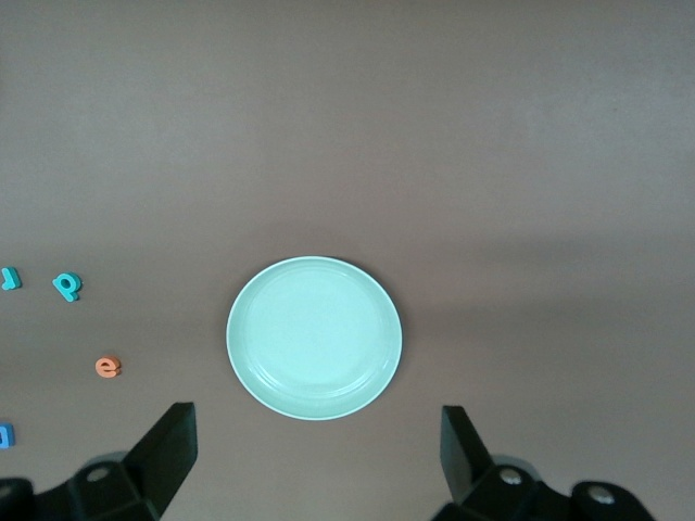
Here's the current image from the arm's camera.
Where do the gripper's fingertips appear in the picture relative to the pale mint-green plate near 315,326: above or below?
In the picture, the gripper's fingertips are below the pale mint-green plate near 315,326.

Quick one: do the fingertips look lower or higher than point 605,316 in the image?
In the image, the fingertips appear lower than point 605,316.

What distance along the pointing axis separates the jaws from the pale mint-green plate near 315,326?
Around 324 mm forward.

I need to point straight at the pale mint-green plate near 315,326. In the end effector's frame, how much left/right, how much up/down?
Shift 27 mm to the left and 53 mm down.

